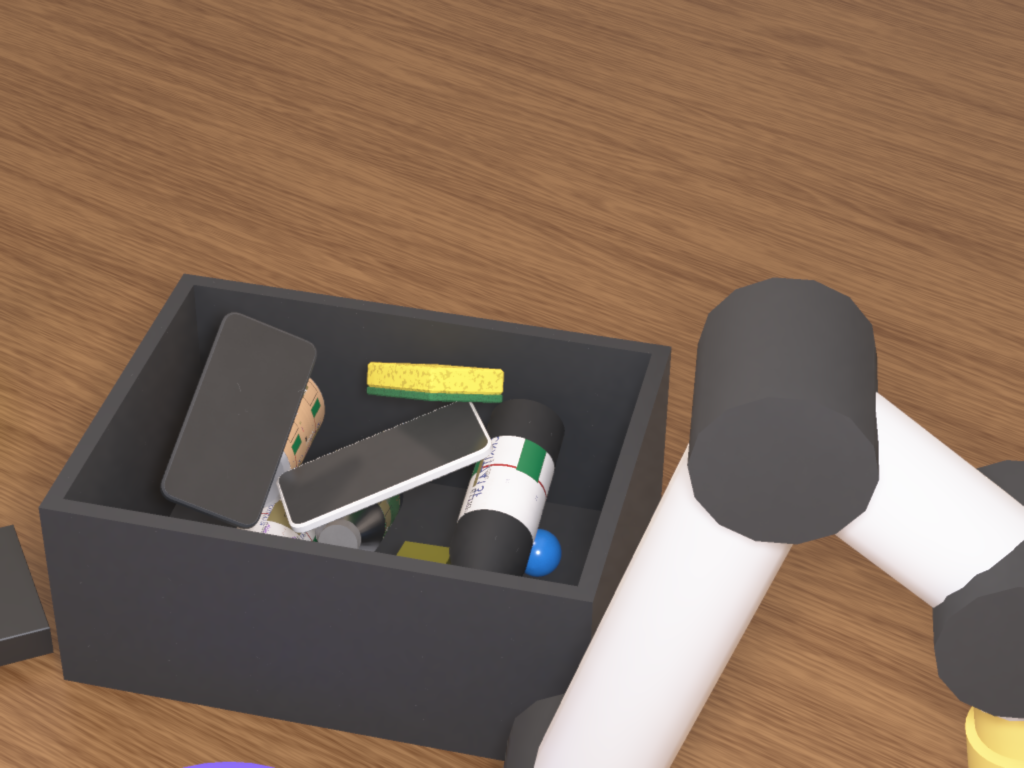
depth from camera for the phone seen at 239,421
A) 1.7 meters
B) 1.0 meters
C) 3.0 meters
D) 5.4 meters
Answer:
A) 1.7 meters
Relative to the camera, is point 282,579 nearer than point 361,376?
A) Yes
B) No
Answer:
A) Yes
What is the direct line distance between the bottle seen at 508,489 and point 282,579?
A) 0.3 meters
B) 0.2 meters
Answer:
B) 0.2 meters
